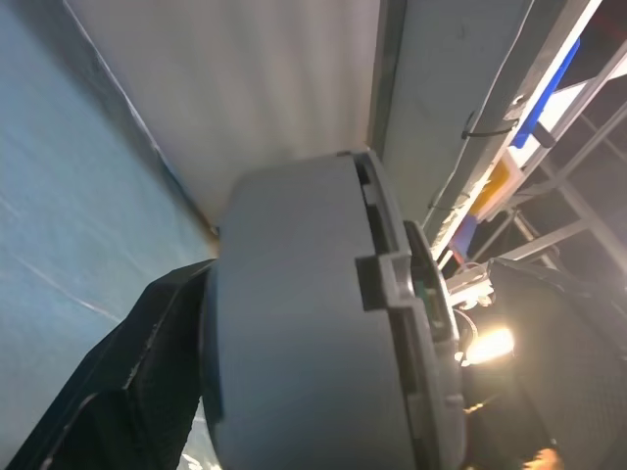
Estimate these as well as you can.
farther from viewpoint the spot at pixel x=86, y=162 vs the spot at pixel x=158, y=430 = the spot at pixel x=86, y=162
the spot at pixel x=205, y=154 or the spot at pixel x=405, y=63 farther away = the spot at pixel x=205, y=154
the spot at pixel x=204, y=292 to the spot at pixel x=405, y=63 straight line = 22.2 in
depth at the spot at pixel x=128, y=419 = 2.4 in
